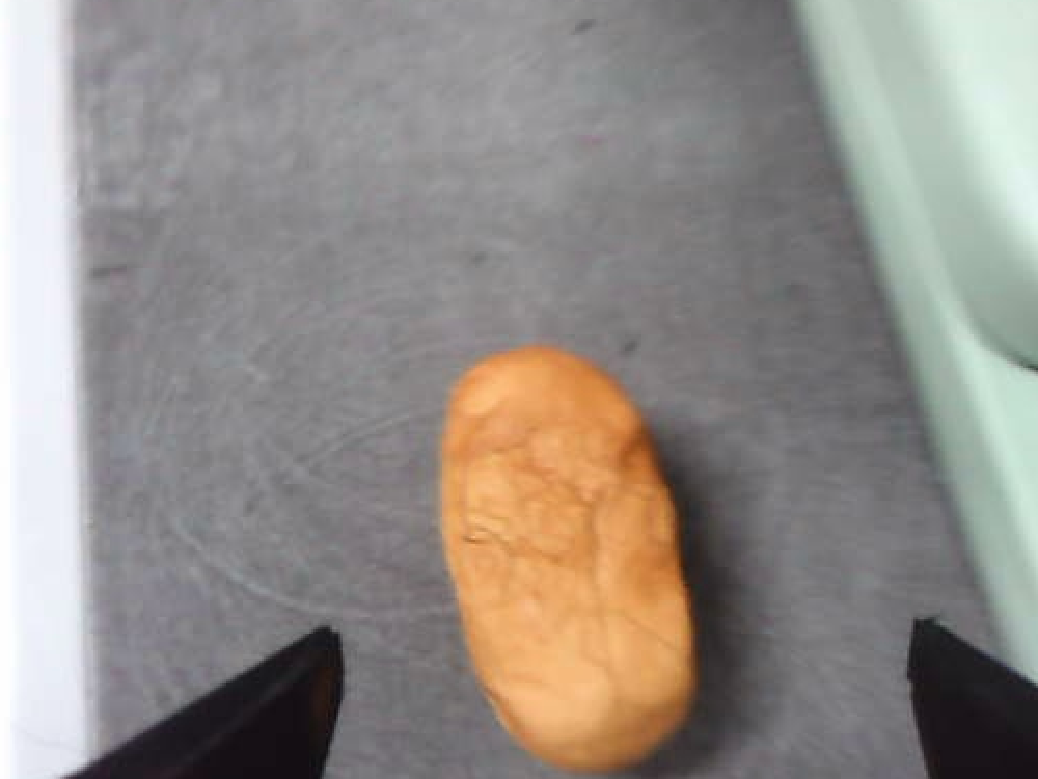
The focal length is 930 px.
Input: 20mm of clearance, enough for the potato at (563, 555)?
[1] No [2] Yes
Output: [1]
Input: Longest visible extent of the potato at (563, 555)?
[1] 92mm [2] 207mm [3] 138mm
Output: [1]
